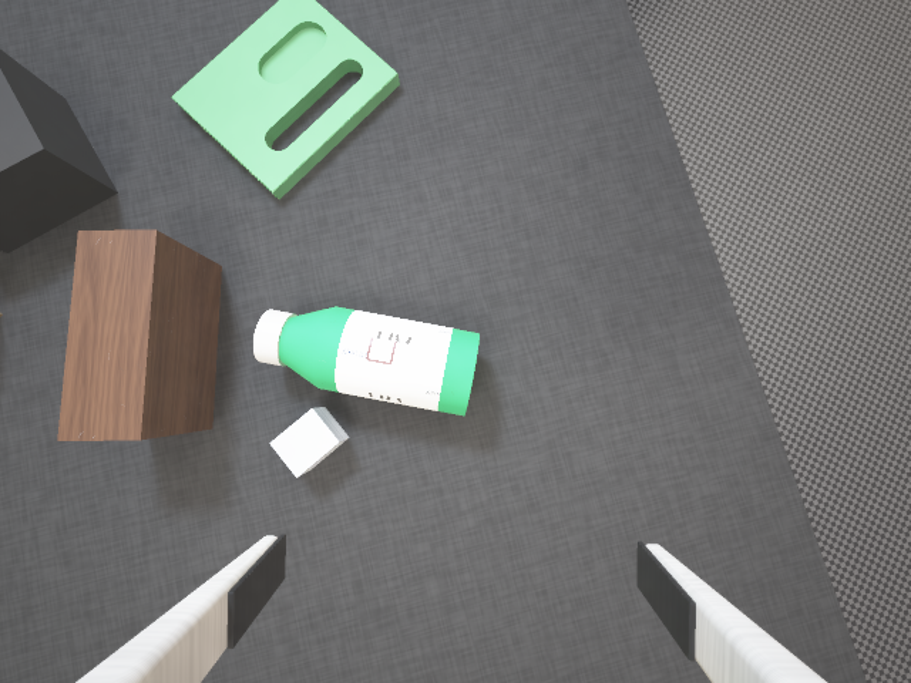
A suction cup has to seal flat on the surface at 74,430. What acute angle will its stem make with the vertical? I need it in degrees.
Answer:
0
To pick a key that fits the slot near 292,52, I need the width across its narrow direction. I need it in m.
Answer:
0.024
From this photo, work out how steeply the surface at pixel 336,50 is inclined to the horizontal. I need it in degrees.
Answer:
0
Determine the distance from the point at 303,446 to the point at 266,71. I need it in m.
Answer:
0.240
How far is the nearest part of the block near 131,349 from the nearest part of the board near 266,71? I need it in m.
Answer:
0.055
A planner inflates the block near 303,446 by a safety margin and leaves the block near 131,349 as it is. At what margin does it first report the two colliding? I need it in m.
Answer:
0.045
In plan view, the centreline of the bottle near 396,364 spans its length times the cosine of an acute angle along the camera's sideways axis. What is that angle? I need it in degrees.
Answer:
11
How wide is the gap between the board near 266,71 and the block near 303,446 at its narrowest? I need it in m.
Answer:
0.135
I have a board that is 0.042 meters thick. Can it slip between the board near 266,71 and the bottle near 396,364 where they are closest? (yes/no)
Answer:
Yes.
